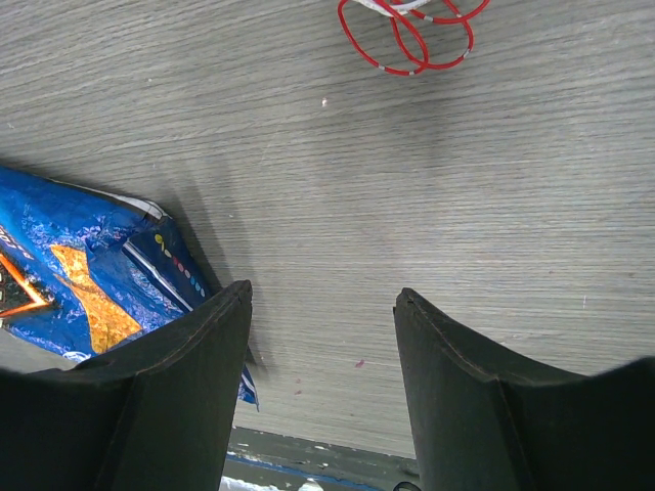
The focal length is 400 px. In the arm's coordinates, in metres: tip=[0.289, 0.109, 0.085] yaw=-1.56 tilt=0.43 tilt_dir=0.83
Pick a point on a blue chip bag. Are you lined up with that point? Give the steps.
Blue chip bag: pixel (98, 270)
Spot straight below the gripper: (367, 208)
Gap right in the picture ≈ -0.154 m
Gap up in the picture ≈ -0.049 m
Picture right, in the arm's axes = (cos(yaw), sin(yaw)) = (cos(-1.56), sin(-1.56)) = (0.011, -1.000)
Picture up, in the arm's axes = (-sin(yaw), cos(yaw)) = (1.000, 0.011)
Move = gap right × picture right + gap up × picture up = -0.154 × (0.011, -1.000) + (-0.049) × (1.000, 0.011) = (-0.051, 0.153) m
Goal = tip + move = (0.289, 0.109) + (-0.051, 0.153) = (0.238, 0.262) m
Length of the move = √((-0.051)² + 0.153²) = 0.161 m
Lined up (within 0.02 m)? 0.161 ≥ 0.02, so no
